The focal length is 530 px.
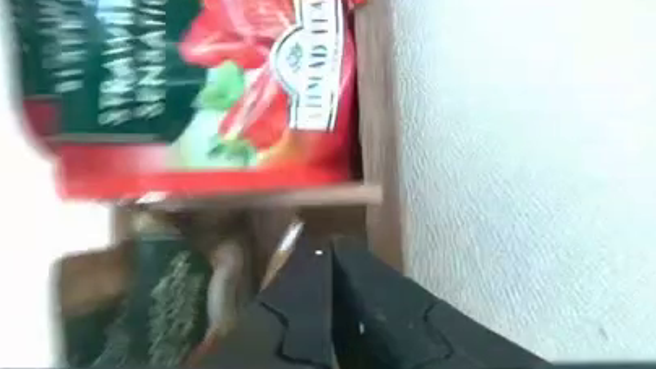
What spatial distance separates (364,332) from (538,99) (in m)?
0.113

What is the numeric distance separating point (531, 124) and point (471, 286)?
0.172 ft

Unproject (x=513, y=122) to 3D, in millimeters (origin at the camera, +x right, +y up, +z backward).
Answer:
(56, 19, -165)

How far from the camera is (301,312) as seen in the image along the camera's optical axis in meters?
0.072

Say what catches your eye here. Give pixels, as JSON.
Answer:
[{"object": "red sachet", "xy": [181, 47]}]

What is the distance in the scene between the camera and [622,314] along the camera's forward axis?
16.1 cm

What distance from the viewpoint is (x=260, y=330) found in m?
0.067

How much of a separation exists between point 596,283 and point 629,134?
4.4 centimetres

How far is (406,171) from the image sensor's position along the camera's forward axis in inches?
6.72

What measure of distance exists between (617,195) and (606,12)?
0.177 feet

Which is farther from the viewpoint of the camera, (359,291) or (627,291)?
(627,291)

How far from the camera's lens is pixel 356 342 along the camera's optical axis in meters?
0.084

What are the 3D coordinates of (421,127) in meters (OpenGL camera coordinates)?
(0.029, 0.018, -0.170)

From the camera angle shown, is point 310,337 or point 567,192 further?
point 567,192

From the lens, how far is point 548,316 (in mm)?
164

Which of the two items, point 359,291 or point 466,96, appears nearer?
point 359,291

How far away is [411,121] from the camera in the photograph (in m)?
0.171

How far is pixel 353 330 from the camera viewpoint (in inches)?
3.33
